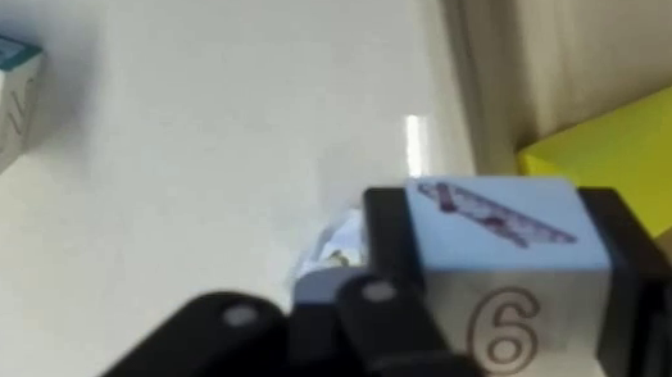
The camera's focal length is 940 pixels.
The camera sees pixel <130, 169> at a depth of 25.1 cm.
Pixel <437, 250> appears at a camera distance of 14.6 cm.
Along the camera's viewing axis, pixel <199, 72> is 24.3 cm out.
